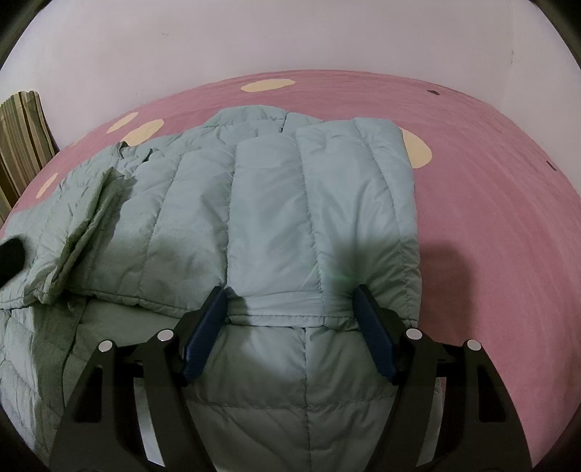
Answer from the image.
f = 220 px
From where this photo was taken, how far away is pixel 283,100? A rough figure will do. 31 cm
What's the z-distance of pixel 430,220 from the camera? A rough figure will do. 15 cm
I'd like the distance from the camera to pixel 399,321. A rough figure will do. 8 cm
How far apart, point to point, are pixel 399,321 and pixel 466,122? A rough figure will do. 42 cm
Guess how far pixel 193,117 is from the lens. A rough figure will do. 31 cm
